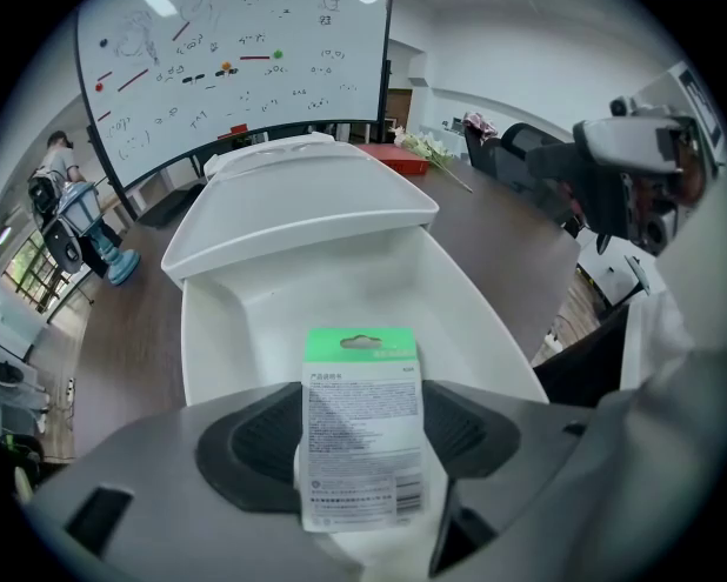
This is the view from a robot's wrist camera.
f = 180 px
Who is nearer to the camera, the surface at (506, 203) or the surface at (340, 200)?
the surface at (340, 200)
In this photo, does the surface at (501, 223) lie less than 70 cm from the point the shot was taken from? (yes/no)
yes
Which object, the surface at (479, 394) or the surface at (302, 347), has more distance to the camera?
the surface at (302, 347)
Quick one: depth of the surface at (446, 248)?
22.8 cm
Please tell me the depth of the surface at (355, 414) as seen from the camera.
8.3 cm
how far the surface at (355, 414) from the surface at (302, 347)
6.4 cm
In three-dimensional space, how far apart are the surface at (446, 248) and the surface at (340, 200)?
17.1 cm
